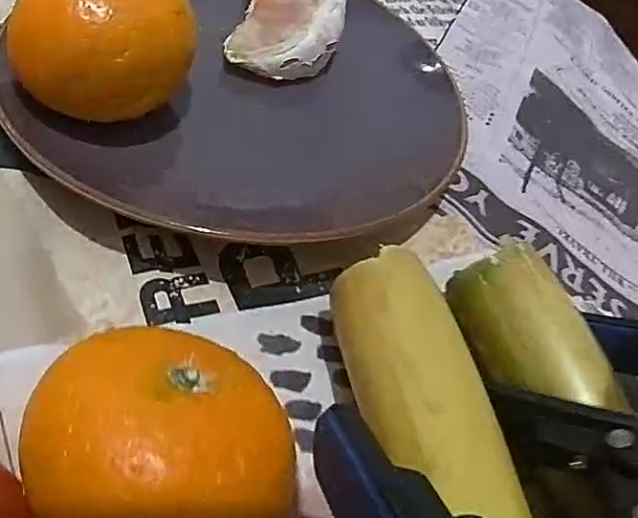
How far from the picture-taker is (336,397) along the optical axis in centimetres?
17.2

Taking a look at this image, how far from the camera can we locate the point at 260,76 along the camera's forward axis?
243 millimetres

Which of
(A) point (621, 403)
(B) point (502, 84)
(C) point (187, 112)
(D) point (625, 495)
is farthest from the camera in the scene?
(B) point (502, 84)

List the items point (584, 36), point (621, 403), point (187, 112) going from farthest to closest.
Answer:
point (584, 36)
point (187, 112)
point (621, 403)

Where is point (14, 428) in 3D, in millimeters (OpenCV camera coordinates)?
(-79, 46, 137)

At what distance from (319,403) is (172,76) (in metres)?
0.117

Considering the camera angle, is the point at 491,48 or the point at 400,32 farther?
the point at 491,48

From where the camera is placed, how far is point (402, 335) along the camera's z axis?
15.5 centimetres

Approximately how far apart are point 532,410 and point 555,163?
166 millimetres

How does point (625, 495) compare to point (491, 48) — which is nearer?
point (625, 495)

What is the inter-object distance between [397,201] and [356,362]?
70 millimetres

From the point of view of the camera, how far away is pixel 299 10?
247mm

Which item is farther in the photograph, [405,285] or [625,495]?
[405,285]

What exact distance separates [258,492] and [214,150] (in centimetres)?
13.3

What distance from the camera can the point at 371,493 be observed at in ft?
0.298

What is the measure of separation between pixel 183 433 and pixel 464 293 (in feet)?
0.353

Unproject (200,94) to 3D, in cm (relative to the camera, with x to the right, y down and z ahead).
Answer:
(-4.6, -6.6, 22.7)

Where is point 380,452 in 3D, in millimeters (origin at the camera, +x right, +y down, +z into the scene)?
(12, 34, 102)

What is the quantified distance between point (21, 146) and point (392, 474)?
14.8cm

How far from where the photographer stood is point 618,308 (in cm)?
23.5

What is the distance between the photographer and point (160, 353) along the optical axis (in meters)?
0.122

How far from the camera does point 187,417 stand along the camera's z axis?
11.3 cm

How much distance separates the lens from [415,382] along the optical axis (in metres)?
0.145
